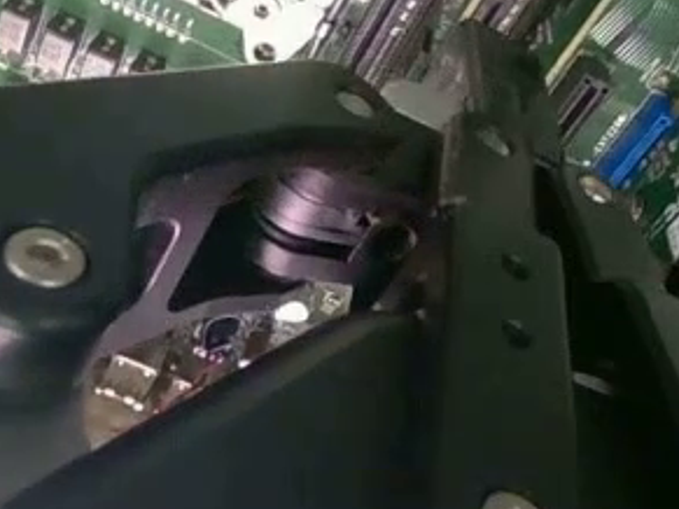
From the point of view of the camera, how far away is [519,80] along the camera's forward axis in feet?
0.490

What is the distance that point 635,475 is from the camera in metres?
0.087

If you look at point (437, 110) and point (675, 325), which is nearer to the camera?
point (675, 325)

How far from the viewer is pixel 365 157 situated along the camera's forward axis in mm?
117

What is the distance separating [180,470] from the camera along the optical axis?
0.070 metres

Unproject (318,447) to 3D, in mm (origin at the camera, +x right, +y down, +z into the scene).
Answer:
(-1, 15, 76)

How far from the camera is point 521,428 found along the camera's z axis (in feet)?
0.250

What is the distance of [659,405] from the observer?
0.090 metres

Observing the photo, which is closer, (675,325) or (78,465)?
(78,465)

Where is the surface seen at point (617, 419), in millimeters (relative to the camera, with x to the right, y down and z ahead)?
(28, 17, 94)

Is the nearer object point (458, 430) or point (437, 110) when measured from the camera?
point (458, 430)

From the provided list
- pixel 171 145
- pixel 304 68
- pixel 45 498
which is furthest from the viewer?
pixel 304 68

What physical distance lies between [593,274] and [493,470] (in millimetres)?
47

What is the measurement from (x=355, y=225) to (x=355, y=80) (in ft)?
0.067

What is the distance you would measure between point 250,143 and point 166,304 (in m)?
0.020

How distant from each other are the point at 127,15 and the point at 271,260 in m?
0.122

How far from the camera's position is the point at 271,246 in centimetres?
11.5

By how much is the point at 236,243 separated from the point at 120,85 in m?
0.025

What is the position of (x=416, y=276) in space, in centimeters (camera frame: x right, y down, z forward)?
(0.9, 0.2, 10.2)

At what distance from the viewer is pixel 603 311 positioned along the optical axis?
108mm

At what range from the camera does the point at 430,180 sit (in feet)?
0.392

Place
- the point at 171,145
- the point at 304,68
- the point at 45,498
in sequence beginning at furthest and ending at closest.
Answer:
the point at 304,68 > the point at 171,145 > the point at 45,498
